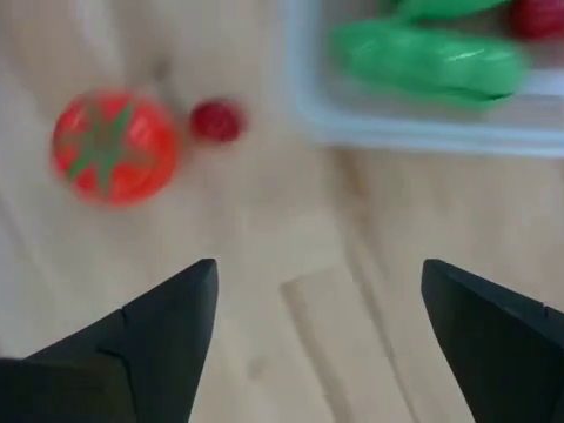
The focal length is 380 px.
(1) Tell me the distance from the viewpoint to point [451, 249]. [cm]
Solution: 20.8 cm.
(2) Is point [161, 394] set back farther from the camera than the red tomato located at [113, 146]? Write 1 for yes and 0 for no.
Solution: 0
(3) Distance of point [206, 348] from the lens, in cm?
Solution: I'd estimate 9.7 cm.
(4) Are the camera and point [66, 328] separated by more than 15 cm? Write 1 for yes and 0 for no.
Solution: 1
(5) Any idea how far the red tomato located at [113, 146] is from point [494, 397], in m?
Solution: Best guess: 0.166 m.
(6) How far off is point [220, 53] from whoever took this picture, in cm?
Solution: Its depth is about 20.4 cm.
